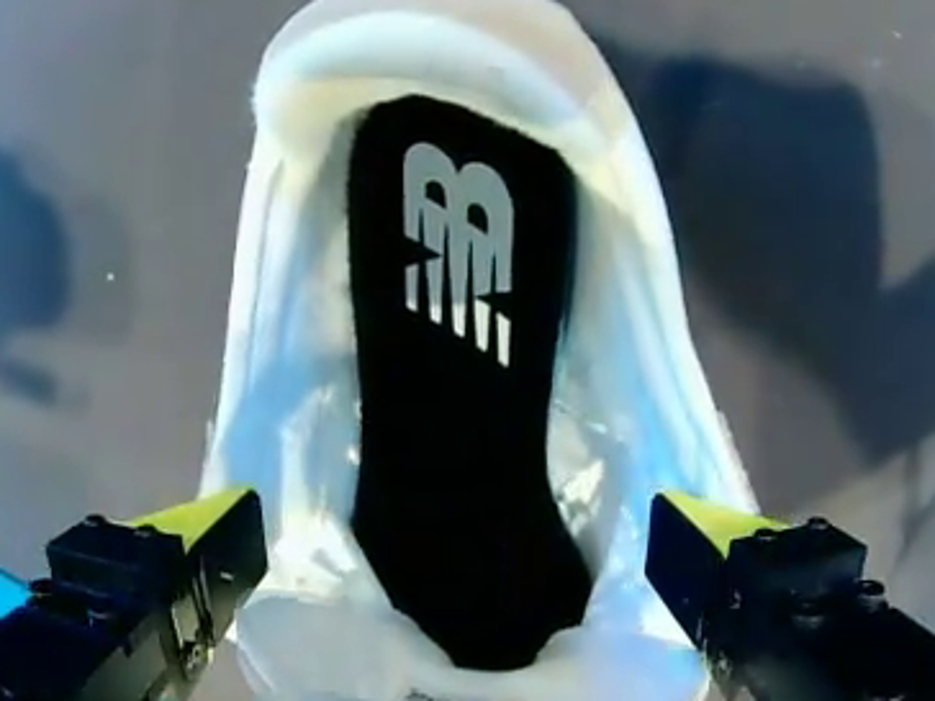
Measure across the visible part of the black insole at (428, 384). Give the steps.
Physical span ≈ 5.5 cm
Edges: (361, 387), (553, 380)
Span in pixels = sqrt((553 - 361)^2 + (387 - 380)^2) = 192 px
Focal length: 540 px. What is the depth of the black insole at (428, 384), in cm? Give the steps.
Distance = focal length * physical span / span in pixels = 540 * 5.5 / 192 = 15.5 cm
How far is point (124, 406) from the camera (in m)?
0.21
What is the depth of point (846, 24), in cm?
14.9
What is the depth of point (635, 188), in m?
0.09
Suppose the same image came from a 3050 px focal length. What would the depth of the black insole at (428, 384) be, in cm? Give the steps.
Distance = focal length * physical span / span in pixels = 3050 * 5.5 / 192 = 87.4 cm
